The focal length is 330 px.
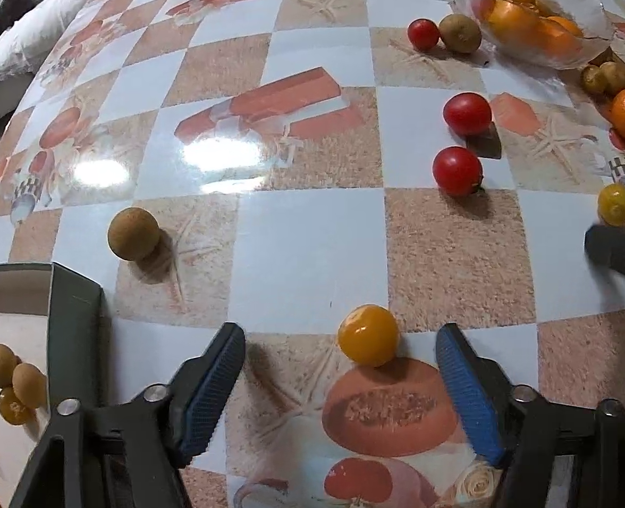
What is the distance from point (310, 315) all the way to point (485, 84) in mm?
162

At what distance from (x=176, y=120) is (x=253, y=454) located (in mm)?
180

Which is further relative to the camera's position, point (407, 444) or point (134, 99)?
point (134, 99)

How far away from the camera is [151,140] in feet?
0.563

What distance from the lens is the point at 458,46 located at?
0.156 meters

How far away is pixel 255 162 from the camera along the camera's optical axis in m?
0.155

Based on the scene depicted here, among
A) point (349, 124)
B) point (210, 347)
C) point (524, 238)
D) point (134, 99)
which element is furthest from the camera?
point (134, 99)

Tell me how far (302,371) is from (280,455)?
0.037 m

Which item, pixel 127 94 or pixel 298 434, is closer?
pixel 298 434

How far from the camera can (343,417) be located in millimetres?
116

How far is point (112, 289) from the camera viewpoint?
0.480 feet

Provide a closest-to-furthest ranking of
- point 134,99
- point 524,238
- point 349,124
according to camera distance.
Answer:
point 524,238 < point 349,124 < point 134,99

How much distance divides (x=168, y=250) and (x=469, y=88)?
184 mm

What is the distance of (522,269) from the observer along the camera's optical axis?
4.83 inches

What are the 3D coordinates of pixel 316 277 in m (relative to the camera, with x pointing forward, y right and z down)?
(0.135, 0.002, 0.010)

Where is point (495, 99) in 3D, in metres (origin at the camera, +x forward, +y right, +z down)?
(0.151, 0.103, -0.088)

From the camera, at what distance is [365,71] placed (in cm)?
16.6

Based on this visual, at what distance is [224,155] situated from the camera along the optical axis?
0.523 ft

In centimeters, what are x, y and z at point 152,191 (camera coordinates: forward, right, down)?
(16.0, -8.7, -3.3)

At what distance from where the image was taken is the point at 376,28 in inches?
7.03

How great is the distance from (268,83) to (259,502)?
0.699 ft

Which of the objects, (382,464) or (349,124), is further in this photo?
(349,124)

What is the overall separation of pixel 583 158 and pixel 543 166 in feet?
0.115
